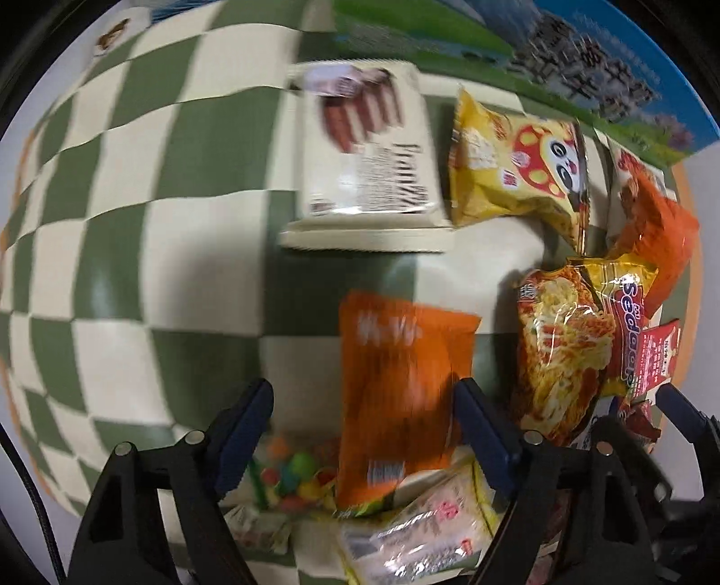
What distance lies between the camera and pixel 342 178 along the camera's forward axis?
0.12m

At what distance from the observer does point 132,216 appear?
126mm

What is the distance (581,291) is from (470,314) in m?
0.07

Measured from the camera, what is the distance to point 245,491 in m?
0.15

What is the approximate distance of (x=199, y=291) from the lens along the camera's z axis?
0.13 meters

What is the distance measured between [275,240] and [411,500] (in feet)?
0.59

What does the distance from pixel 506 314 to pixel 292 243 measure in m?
0.12

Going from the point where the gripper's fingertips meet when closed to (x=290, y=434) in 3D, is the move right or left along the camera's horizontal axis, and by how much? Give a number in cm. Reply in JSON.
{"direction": "left", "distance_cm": 3.7}

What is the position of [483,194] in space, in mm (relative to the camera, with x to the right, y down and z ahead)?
(63, -54, 118)

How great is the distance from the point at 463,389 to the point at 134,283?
0.634 feet

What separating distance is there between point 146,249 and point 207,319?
0.204 feet

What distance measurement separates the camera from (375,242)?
0.410ft

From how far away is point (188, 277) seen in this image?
13.2 centimetres

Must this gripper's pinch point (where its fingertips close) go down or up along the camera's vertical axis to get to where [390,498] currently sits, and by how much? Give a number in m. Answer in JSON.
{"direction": "down", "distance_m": 0.090}

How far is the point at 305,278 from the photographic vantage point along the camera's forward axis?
0.13 metres

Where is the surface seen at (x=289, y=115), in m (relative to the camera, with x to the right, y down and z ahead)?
(-0.038, -0.106, 0.125)

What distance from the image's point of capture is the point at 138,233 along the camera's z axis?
0.419 feet

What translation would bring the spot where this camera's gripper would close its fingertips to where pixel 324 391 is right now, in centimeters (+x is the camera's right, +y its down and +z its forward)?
(-1.7, 1.1, 0.9)

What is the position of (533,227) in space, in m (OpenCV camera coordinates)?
(0.103, -0.045, 0.131)

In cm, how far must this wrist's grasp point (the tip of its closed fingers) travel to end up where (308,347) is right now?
2.8

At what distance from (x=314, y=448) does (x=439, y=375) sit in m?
0.08

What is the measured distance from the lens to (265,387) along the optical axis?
0.10m
